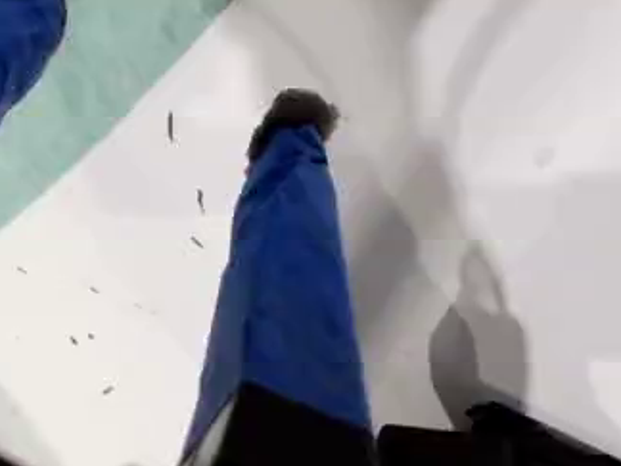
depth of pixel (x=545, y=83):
0.296 m
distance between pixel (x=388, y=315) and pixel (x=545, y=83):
0.101 m
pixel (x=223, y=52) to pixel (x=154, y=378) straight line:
0.142 m
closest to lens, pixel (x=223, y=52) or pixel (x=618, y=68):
Pixel (x=618, y=68)
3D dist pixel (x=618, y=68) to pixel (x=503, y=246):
0.069 m
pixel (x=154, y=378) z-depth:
0.391 m
